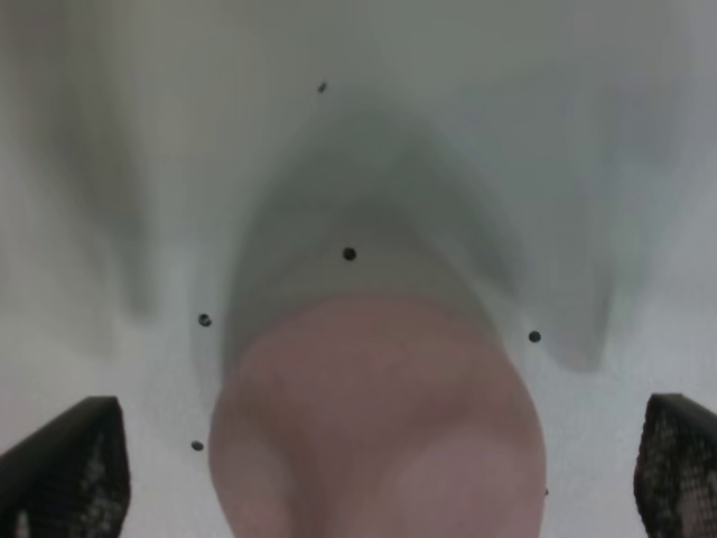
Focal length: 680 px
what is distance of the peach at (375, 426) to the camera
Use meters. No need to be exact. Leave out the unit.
0.12
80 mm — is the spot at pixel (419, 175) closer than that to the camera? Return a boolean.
False
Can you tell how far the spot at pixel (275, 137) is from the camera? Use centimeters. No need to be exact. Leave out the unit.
13
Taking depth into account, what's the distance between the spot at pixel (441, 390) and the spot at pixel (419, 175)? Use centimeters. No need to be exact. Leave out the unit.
4
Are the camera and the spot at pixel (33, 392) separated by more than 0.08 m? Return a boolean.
True
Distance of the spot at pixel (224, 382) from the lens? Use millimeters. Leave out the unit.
149
